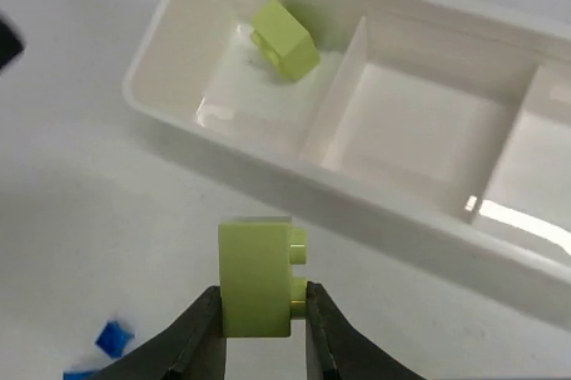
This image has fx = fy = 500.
Prompt: How wide is the light green lego, for grasping purposes? In metres, please.
Response: 0.021

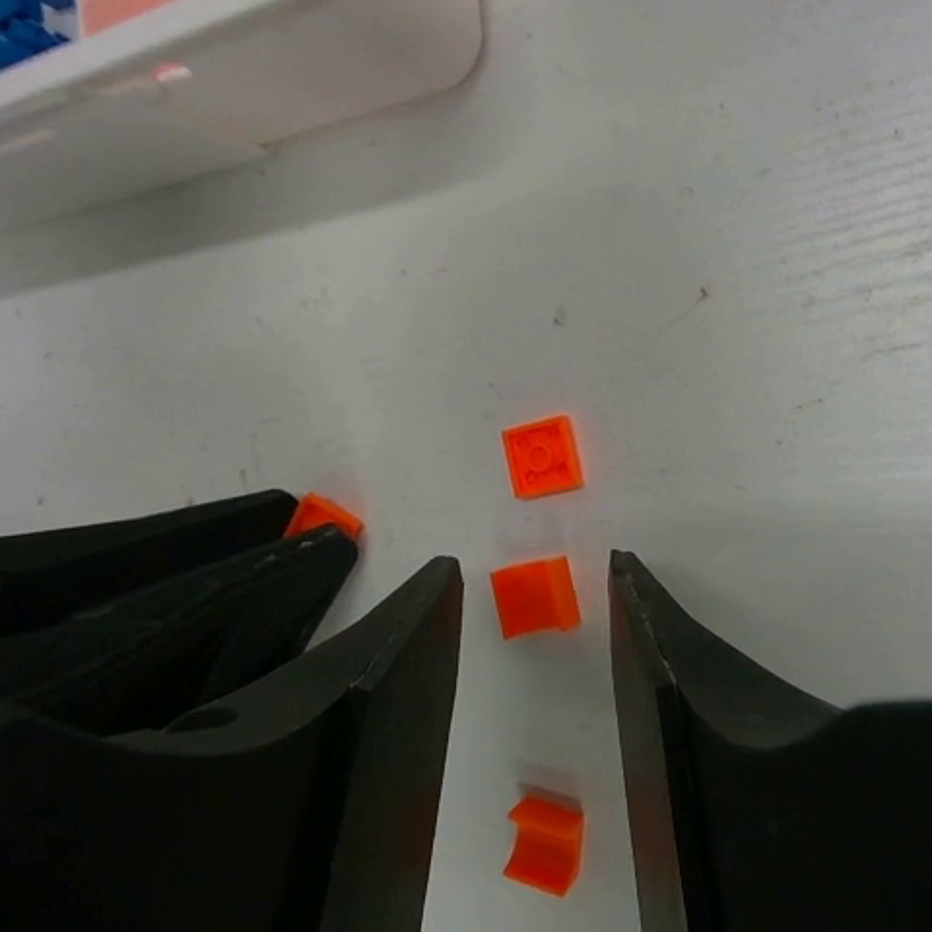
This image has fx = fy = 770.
Prompt: How wide is the orange lego, for grasping purposes? In metres, please.
Response: 0.019

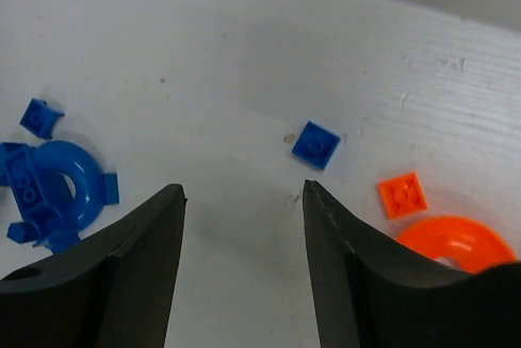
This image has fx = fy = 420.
Prompt: How wide is the stray blue brick, for grasping purposes? In metres, please.
Response: 0.016

